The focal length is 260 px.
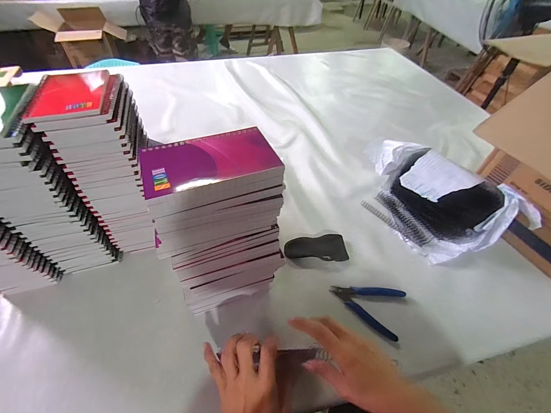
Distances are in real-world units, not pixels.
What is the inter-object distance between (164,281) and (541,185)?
0.65 m

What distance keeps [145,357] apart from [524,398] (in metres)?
1.37

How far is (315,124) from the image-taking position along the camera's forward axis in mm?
771

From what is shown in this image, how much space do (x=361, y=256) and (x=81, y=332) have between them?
1.581 ft

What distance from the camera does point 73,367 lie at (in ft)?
1.22

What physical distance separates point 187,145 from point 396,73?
1.05m

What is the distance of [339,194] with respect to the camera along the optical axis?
598 mm

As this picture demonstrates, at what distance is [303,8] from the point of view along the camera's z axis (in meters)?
1.93

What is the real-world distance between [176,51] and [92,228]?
1908mm

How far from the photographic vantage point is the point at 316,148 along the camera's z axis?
2.317 feet

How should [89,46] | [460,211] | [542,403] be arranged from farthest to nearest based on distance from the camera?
[89,46] → [542,403] → [460,211]

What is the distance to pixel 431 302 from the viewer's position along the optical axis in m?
0.44

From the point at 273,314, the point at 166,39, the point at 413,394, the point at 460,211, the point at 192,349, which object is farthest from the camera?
the point at 166,39

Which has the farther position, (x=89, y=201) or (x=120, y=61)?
(x=120, y=61)

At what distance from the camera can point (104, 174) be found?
0.38m

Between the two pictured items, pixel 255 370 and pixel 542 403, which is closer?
pixel 255 370

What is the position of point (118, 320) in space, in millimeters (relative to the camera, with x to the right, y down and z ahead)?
(-247, 179, 410)

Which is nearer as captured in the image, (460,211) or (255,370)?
(255,370)

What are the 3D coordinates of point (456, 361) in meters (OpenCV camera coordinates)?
(0.266, 0.227, 0.383)

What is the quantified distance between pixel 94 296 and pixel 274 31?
2421mm

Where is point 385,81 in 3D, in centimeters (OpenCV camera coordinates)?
(42.7, -48.5, 101.3)

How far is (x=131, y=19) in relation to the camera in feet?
6.18

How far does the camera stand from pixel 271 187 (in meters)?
0.27
